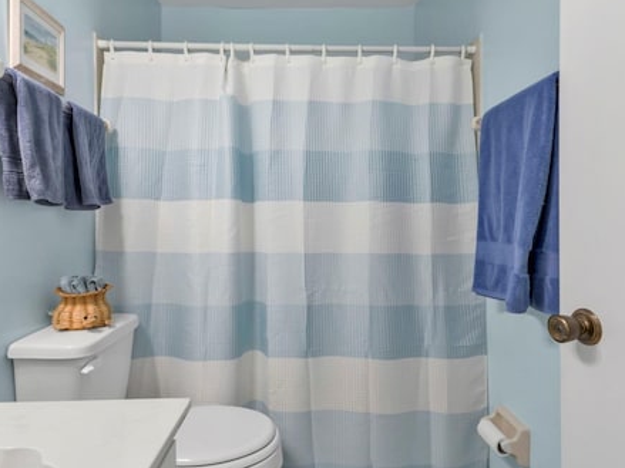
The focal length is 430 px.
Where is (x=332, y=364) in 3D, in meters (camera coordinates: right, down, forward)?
(0.08, 0.51, 1.64)

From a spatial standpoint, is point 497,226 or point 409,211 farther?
point 409,211

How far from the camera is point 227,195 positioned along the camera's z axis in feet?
5.28

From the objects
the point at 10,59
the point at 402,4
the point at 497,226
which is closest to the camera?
the point at 10,59

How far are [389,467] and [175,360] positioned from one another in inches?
36.0

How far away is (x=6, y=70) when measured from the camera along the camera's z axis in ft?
3.41

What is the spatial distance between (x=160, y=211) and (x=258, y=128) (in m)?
0.49

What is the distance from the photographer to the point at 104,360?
1284 millimetres

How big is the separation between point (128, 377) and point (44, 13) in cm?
122

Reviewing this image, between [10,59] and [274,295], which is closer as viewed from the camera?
[10,59]

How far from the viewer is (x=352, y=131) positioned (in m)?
1.67

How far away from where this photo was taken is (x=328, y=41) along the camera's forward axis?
8.23 ft

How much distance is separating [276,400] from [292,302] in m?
0.38

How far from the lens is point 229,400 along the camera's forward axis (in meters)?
1.60

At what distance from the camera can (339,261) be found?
1.66 m

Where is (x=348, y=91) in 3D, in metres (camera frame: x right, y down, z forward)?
(0.14, -0.55, 1.68)

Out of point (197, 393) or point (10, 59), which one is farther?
point (197, 393)

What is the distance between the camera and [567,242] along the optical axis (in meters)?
0.78

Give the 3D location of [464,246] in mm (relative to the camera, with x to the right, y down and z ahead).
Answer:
(585, 51, 1662)

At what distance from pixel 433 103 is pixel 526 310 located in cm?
87

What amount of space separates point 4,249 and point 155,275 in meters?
0.59

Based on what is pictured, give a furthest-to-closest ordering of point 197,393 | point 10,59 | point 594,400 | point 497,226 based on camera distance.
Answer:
point 197,393
point 497,226
point 10,59
point 594,400

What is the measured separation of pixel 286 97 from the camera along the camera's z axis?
1.67 meters
